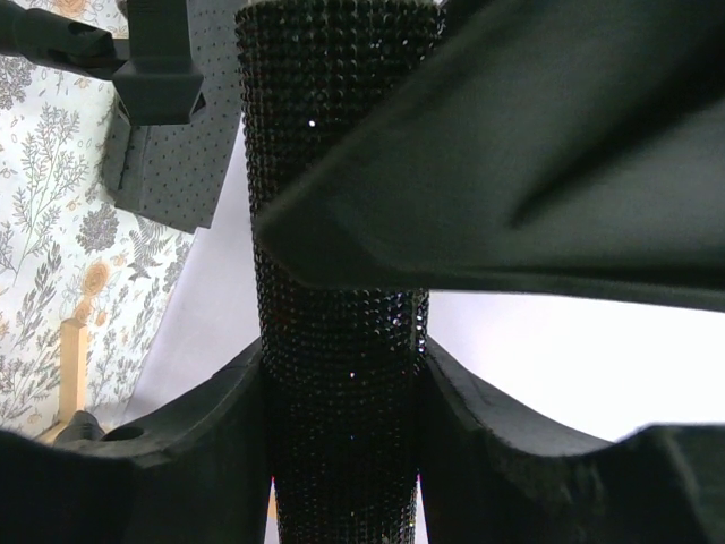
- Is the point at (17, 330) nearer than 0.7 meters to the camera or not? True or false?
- True
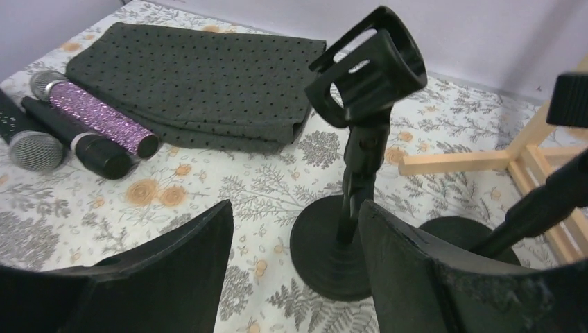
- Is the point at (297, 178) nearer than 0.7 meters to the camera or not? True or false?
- True
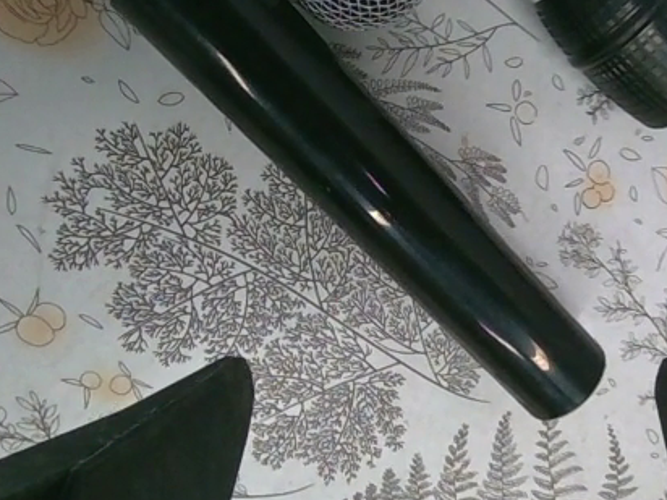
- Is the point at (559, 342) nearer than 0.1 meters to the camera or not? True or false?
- False
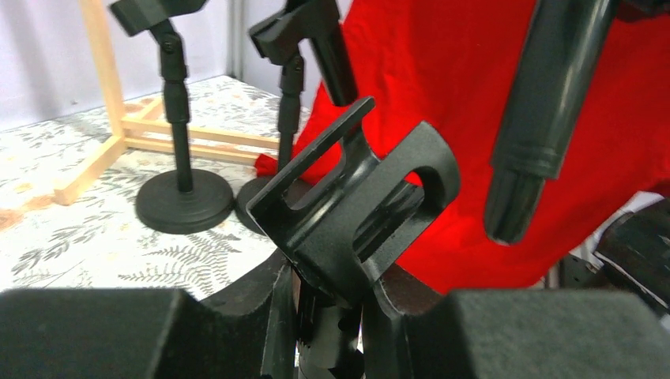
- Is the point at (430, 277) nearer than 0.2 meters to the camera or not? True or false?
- False
